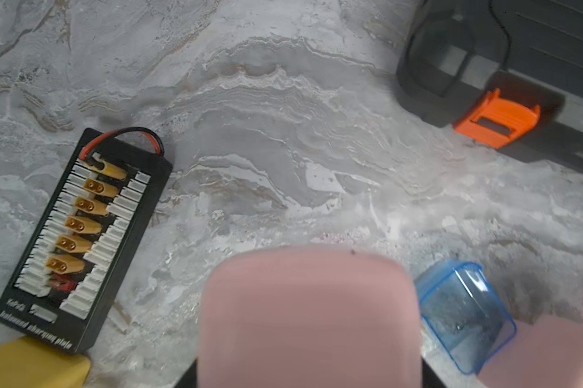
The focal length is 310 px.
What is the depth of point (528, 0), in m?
0.191
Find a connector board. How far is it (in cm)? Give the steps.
Location: (64, 283)
Edges: (40, 219), (130, 262)
Size in the image = sqrt((130 - 40)^2 + (262 - 219)^2) = 100 px
Physical size: about 7.1 cm
Distance = focal length * physical size / size in the image = 310 * 7.1 / 100 = 22.0 cm
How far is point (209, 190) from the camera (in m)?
0.247
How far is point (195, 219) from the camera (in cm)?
24.4
